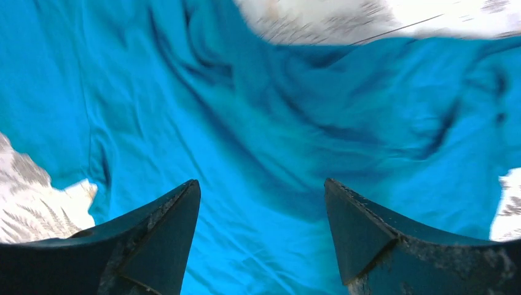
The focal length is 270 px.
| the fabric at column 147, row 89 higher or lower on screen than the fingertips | higher |
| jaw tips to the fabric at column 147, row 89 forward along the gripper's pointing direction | 11.5 cm |
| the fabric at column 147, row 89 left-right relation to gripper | left |
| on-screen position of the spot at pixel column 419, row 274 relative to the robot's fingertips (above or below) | below |
